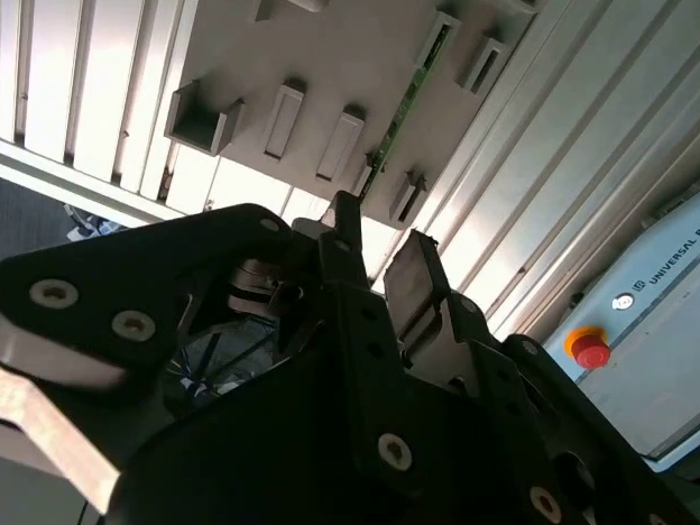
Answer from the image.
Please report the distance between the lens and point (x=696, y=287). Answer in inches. 14.4 in or so.
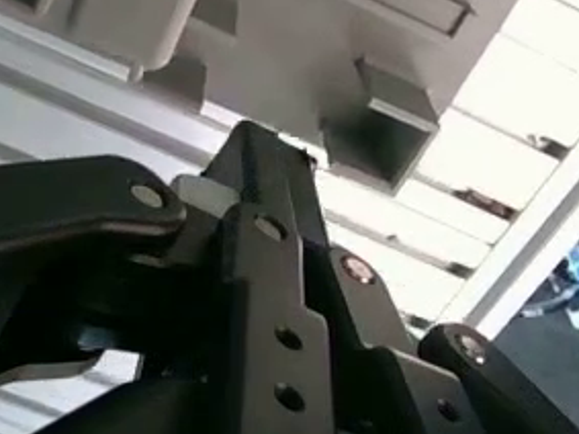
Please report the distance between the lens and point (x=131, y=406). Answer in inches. 3.3 in or so.
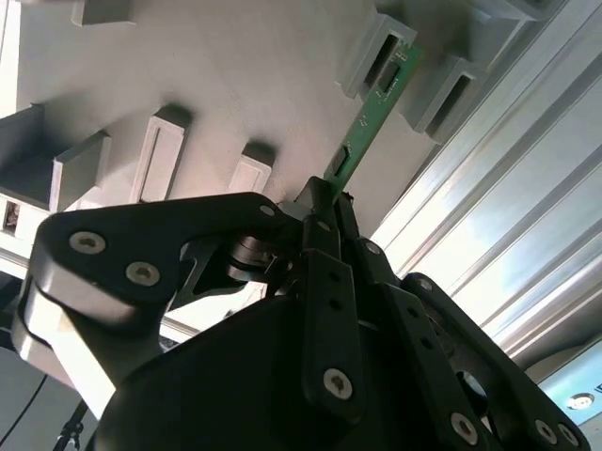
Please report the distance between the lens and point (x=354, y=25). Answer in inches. 6.6 in or so.
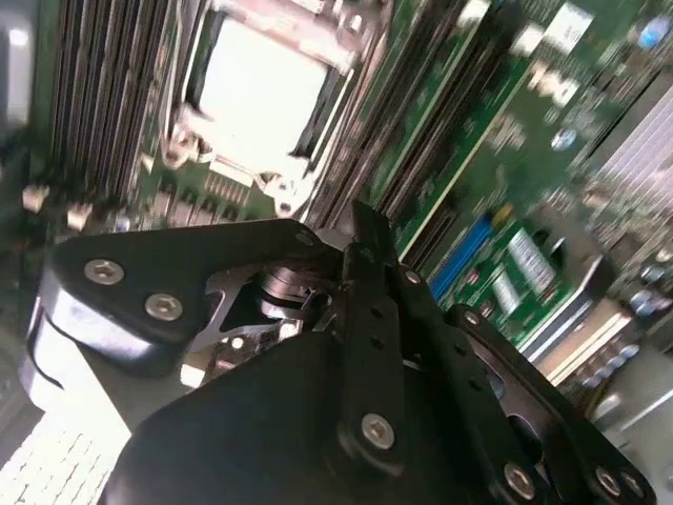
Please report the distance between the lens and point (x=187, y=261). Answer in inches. 3.5 in or so.
